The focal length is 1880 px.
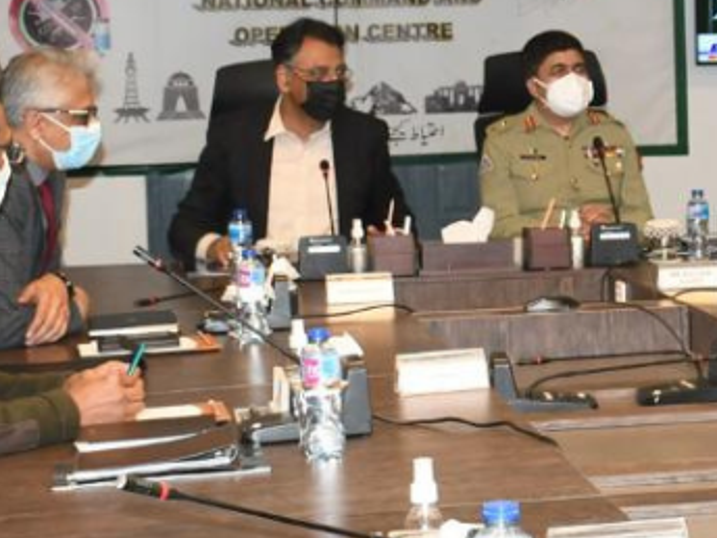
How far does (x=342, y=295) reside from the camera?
14.3 feet

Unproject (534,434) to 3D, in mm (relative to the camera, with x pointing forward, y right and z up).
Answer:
(2704, 253, -239)

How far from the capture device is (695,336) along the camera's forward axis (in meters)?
4.07

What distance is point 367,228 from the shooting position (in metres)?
5.52

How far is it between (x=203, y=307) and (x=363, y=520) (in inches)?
88.0

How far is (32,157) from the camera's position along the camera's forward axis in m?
4.44

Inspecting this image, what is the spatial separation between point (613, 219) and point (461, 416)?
2407 mm

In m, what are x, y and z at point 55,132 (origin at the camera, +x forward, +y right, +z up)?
(4.42, -0.70, 0.32)

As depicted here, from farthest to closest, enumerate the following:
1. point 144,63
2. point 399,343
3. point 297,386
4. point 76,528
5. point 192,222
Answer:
point 144,63 > point 192,222 > point 399,343 > point 297,386 > point 76,528

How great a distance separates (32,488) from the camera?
252 cm

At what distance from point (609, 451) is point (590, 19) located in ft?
16.7

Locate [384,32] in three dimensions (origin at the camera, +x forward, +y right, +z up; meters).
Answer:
(7.90, 0.11, 0.99)

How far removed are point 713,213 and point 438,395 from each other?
5.32 m

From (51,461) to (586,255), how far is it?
2399 mm

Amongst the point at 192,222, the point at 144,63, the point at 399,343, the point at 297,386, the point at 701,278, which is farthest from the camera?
the point at 144,63

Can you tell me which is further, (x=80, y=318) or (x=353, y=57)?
(x=353, y=57)

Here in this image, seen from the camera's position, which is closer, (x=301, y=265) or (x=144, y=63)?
(x=301, y=265)

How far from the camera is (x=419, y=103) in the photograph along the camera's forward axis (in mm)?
7923

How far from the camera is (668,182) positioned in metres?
8.13

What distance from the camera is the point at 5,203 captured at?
4.11 meters

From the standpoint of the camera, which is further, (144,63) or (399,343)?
(144,63)

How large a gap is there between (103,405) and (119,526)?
0.64 metres

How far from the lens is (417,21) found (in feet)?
26.0
